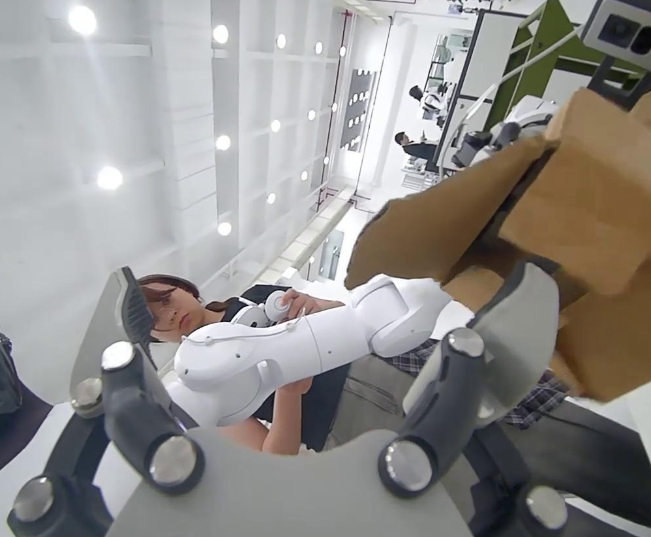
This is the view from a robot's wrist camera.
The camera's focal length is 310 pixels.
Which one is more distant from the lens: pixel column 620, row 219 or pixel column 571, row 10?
Pixel column 571, row 10

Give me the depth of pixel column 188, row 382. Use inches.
16.0 in

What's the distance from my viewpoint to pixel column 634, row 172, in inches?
3.2 in

